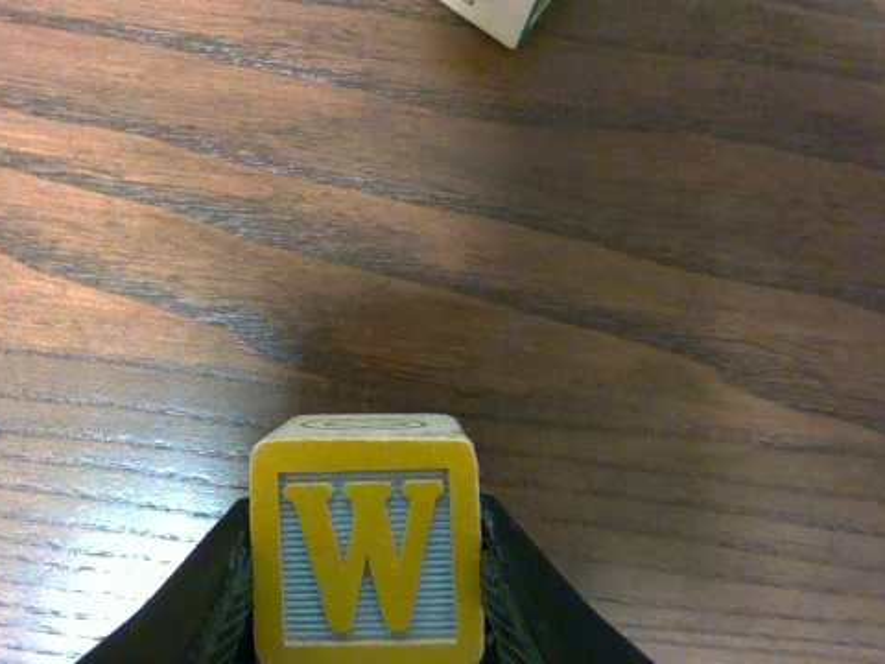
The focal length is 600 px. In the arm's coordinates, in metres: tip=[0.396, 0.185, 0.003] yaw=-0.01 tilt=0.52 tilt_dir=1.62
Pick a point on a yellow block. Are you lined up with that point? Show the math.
Yellow block: pixel (364, 478)
Where the gripper would land: (354, 548)
Error right in the image ≈ 0.002 m
Error up in the image ≈ 0.014 m
Image right, in the arm's axes = (cos(yaw), sin(yaw)) = (cos(-0.01), sin(-0.01)) = (1.000, -0.010)
Image up, in the arm's axes = (-sin(yaw), cos(yaw)) = (0.010, 1.000)
Move = error right × image right + error up × image up = 0.002 × (1.000, -0.010) + 0.014 × (0.010, 1.000) = (0.002, 0.014) m
Target = tip + move = (0.396, 0.185) + (0.002, 0.014) = (0.398, 0.199) m
Length of the move = √(0.002² + 0.014²) = 0.014 m
Lined up (within 0.02 m)? 0.014 < 0.02, so yes
